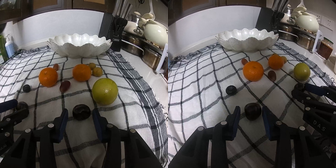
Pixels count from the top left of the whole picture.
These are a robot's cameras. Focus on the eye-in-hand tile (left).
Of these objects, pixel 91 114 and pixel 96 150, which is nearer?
pixel 96 150

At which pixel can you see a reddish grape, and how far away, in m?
(65, 85), 0.167 m

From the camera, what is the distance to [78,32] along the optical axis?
0.457m

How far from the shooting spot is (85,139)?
0.323 feet

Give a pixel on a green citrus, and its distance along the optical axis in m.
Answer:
(105,91), 0.124 m

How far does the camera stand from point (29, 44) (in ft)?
1.312

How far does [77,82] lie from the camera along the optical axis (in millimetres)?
191

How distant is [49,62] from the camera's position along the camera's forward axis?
272 mm

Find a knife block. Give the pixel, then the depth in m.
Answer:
(115, 29), 0.316 m

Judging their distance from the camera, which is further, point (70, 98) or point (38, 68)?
point (38, 68)

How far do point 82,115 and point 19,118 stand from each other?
0.103 m

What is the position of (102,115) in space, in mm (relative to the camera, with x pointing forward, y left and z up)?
(130, -32, -55)

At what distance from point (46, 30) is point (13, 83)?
1.304 ft

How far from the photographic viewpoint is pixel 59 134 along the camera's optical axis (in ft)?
0.213

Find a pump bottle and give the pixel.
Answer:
(9, 47)

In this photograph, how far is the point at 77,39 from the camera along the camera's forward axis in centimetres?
41.9

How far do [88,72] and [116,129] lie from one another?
139 millimetres

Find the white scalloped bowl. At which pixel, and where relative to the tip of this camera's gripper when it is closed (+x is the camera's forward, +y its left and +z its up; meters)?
(79,51), offset (0.119, 0.010, 0.150)

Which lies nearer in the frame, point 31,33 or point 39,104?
point 39,104

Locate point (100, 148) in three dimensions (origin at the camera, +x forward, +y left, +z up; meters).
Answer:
(0.086, -0.026, -0.093)

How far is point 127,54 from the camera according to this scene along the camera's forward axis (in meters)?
0.404

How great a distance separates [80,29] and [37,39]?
0.292 metres

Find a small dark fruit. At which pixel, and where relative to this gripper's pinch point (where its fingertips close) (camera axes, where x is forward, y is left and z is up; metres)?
(26, 88), offset (0.031, 0.135, 0.036)
